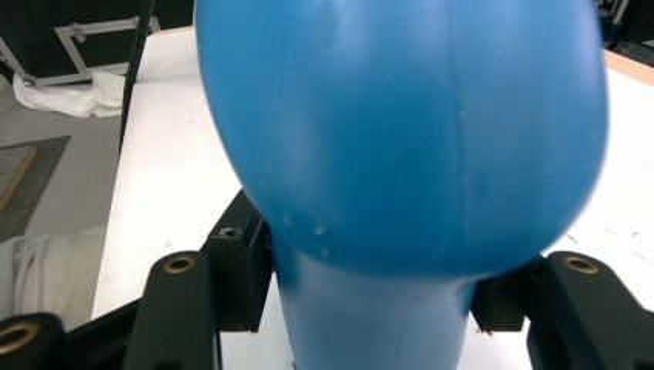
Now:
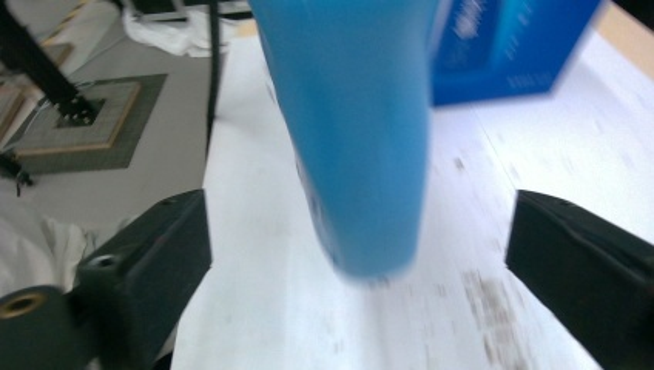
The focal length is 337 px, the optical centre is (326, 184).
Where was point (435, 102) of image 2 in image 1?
hidden
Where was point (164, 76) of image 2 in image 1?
[66, 138]
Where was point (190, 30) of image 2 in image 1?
[96, 91]
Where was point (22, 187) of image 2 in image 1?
out of view
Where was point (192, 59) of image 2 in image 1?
[99, 119]
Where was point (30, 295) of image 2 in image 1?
on the gripper
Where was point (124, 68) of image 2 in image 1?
[14, 135]
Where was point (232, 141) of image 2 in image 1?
[155, 106]
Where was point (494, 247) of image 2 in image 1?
hidden
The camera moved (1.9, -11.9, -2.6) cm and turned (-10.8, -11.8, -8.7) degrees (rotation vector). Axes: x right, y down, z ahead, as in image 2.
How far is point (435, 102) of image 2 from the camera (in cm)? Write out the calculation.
Same point in image 1: hidden, so can't triangulate
Depth ≈ 36.8 cm
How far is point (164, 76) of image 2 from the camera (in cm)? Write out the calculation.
Same point in image 1: (66, 138)
Lens distortion: small
Corrected for the turn = (66, 138) rotated by (10.8, 11.8, 8.7) degrees = (166, 49)
Disparity in y = 49 - 76 = -27 px
Pixels from centre = 49 - 184 = -135 px
Depth = (focal length · move down - pixels from centre · move ahead) / disparity = (337 · (-11.9) - (-135) · (-2.6)) / (-27) = (-4010.3 - 351) / (-27) = -4361.3 / (-27) = 161.5 cm
